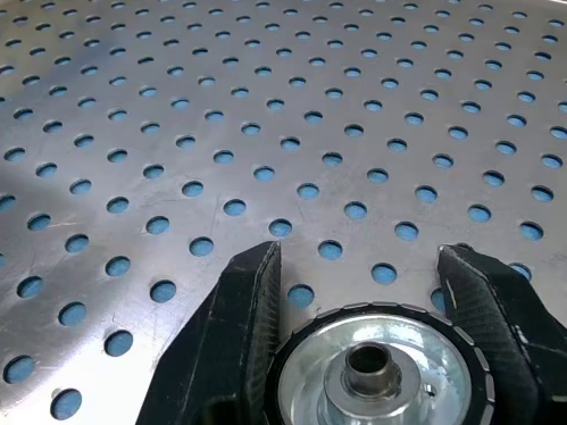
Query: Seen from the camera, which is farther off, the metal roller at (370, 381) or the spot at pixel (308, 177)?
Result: I'd go with the spot at pixel (308, 177).
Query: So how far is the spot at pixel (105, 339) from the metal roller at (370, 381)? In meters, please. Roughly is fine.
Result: About 0.07 m.
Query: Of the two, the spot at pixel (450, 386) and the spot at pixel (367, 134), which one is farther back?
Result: The spot at pixel (367, 134) lies farther out.
